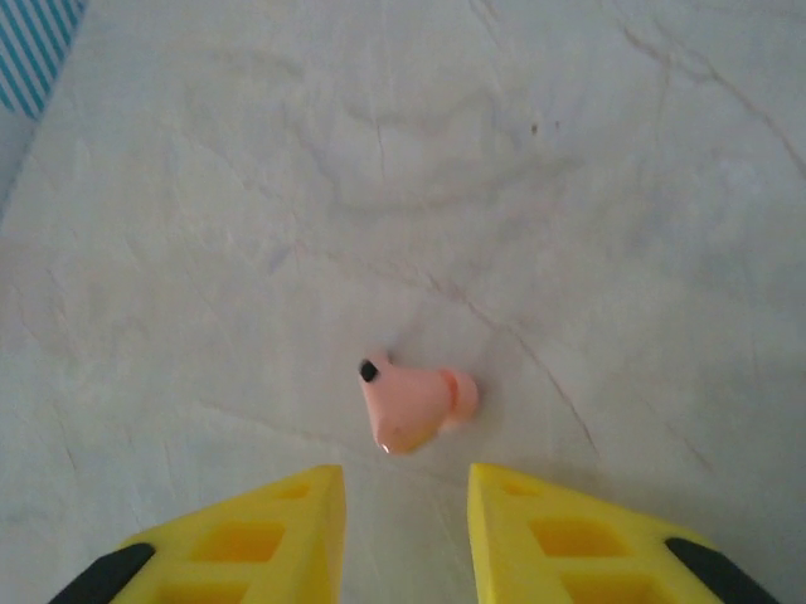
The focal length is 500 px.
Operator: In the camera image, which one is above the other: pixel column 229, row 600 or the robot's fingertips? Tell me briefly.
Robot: The robot's fingertips appear above pixel column 229, row 600 in the camera image.
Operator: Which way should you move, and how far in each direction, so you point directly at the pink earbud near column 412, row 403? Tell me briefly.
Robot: Roughly 0.1 in right and 0.4 in up.
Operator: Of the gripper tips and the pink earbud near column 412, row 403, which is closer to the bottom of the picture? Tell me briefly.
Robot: The gripper tips are closer to the bottom edge than the pink earbud near column 412, row 403.
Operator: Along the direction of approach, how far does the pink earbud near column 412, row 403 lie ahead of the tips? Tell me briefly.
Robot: Something like 0.5 in.
